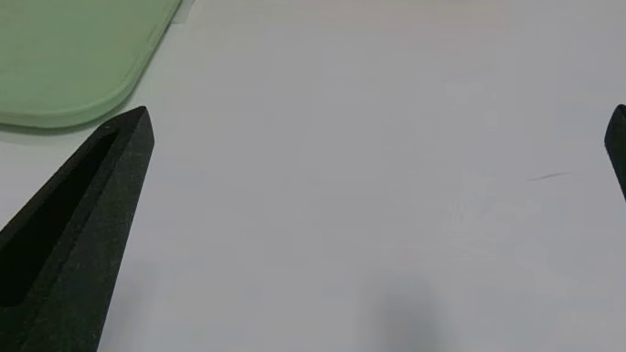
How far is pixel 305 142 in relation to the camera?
0.275 meters

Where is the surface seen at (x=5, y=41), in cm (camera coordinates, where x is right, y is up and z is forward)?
(-15.9, 7.0, 30.6)

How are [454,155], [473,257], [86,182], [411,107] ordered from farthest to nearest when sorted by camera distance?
[411,107], [454,155], [473,257], [86,182]

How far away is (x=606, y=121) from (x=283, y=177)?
177 mm

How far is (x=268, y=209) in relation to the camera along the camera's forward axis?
9.59 inches

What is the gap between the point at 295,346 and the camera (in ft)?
0.663

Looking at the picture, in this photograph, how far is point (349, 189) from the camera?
25.6 centimetres

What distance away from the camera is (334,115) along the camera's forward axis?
0.290m

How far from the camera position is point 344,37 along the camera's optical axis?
0.342 meters

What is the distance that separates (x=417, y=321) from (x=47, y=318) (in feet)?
0.519

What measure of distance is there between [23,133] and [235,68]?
107mm

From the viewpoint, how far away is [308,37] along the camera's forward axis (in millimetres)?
338

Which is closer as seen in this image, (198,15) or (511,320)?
(511,320)

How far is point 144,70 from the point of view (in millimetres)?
303

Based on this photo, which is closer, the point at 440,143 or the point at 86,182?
the point at 86,182

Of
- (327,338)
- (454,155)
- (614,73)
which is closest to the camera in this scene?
(327,338)

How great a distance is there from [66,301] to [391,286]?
0.515 ft

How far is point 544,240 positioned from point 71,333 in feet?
0.679

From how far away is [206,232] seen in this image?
0.233 m

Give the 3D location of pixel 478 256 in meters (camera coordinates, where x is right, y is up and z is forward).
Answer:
(0.066, -0.032, 0.236)

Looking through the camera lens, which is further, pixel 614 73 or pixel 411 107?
pixel 614 73

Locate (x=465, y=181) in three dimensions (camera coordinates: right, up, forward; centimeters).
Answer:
(6.9, -0.2, 26.5)

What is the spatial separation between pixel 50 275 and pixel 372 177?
19.4cm
